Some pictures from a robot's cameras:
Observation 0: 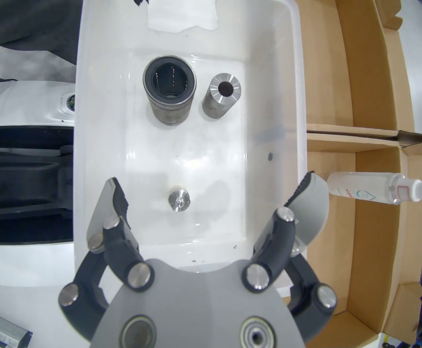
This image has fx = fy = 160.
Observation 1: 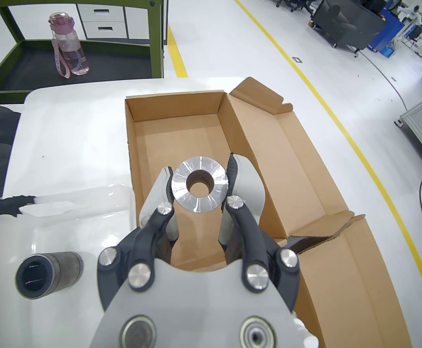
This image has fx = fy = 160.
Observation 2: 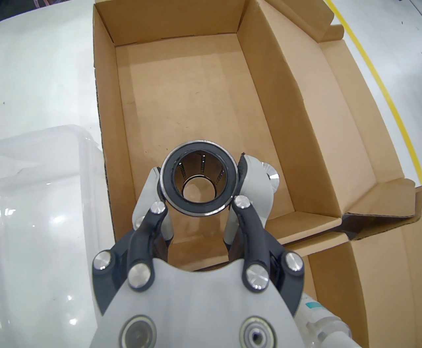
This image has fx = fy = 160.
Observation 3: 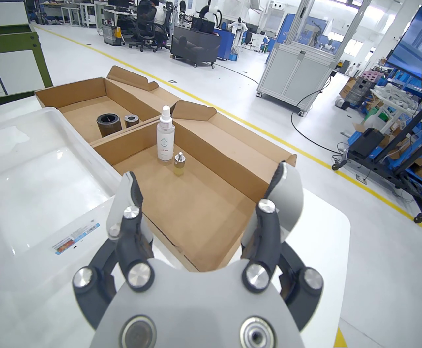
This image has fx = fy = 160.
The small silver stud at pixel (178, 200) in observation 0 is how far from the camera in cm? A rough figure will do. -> approximately 17 cm
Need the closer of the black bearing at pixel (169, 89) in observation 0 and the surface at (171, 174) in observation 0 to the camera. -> the black bearing at pixel (169, 89) in observation 0
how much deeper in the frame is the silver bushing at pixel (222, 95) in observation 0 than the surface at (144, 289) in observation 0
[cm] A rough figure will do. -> approximately 14 cm
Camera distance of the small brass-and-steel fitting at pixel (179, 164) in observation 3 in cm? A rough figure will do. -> approximately 36 cm
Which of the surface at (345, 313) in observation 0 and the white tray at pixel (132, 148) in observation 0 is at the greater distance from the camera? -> the surface at (345, 313) in observation 0
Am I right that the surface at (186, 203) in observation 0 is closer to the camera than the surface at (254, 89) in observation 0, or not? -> yep
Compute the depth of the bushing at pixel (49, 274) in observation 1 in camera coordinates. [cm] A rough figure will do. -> approximately 17 cm
